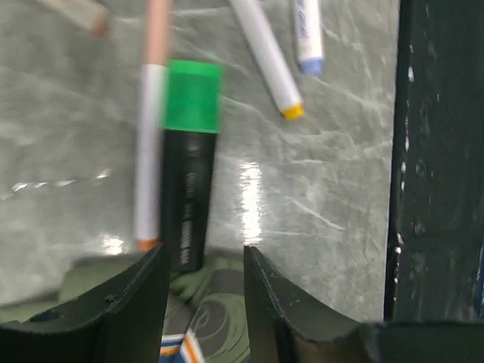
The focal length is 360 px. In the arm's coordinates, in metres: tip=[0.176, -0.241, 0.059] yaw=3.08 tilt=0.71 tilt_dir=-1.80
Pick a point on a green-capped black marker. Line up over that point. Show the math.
Green-capped black marker: at (192, 95)
Going straight down, the gripper lands at: (199, 232)
Error right in the picture ~ -0.004 m
Error up in the picture ~ 0.067 m
Picture right, in the arm's axes = (cos(yaw), sin(yaw)) = (cos(3.08), sin(3.08)) = (-0.998, 0.062)
Picture up, in the arm's axes = (-sin(yaw), cos(yaw)) = (-0.062, -0.998)
Move = error right * picture right + error up * picture up = -0.004 * (-0.998, 0.062) + 0.067 * (-0.062, -0.998) = (0.000, -0.067) m
Target = tip + move = (0.176, -0.241) + (0.000, -0.067) = (0.176, -0.308) m
Distance to move = sqrt(0.000**2 + (-0.067)**2) = 0.067 m
Already lined up (within 0.02 m)? 0.067 >= 0.02, so no
